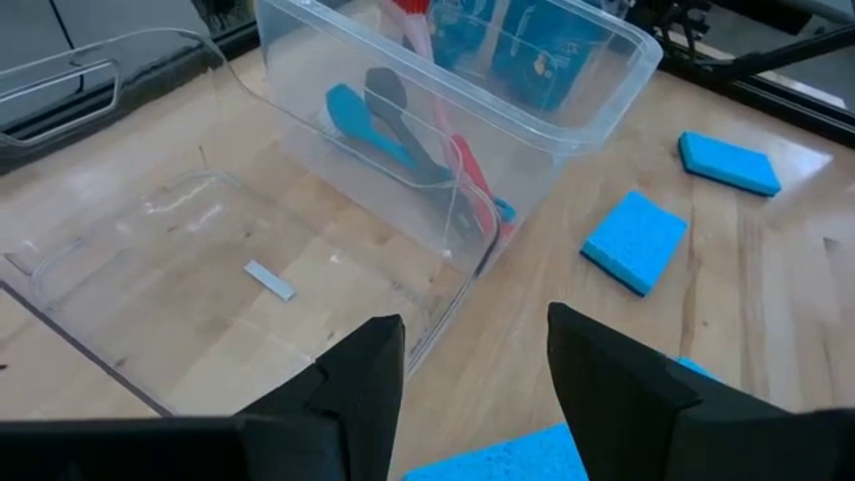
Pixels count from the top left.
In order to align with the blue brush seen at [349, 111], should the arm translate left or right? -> left
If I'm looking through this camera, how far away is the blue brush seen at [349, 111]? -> ~11.1 inches
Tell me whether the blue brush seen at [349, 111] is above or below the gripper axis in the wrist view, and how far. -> up 1.6 inches
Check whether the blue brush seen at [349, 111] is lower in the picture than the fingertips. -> no
